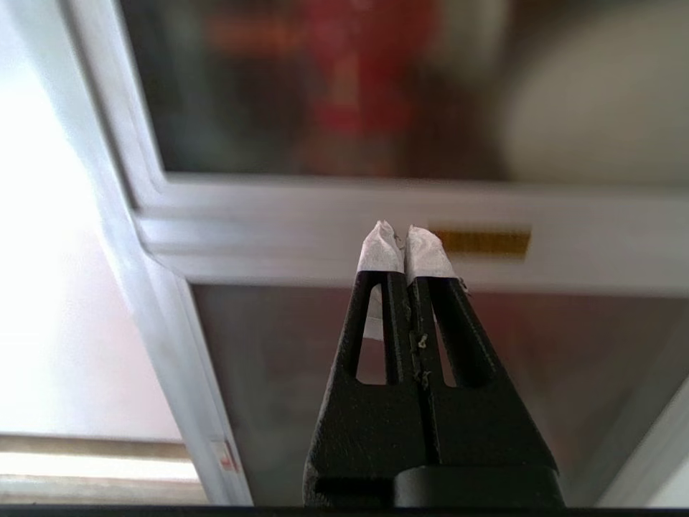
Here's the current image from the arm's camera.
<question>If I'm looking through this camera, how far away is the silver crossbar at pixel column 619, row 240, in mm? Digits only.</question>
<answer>395</answer>
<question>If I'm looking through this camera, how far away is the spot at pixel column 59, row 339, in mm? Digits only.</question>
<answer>860</answer>
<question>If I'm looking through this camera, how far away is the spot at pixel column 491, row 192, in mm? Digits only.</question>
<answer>382</answer>
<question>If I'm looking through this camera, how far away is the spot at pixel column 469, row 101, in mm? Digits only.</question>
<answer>340</answer>
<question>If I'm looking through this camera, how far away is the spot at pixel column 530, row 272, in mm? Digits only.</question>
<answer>422</answer>
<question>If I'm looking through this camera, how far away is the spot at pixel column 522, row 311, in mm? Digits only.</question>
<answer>458</answer>
